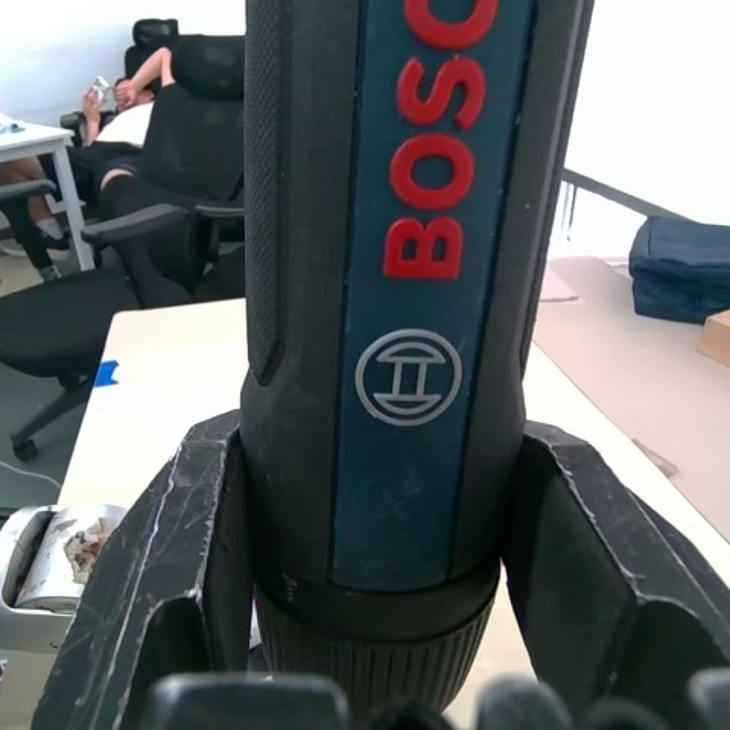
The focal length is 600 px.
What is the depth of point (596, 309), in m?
0.599
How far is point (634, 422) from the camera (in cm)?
43.7
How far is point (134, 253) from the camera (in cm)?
132.8
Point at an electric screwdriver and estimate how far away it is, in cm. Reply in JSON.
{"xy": [402, 174], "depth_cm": 5.9}
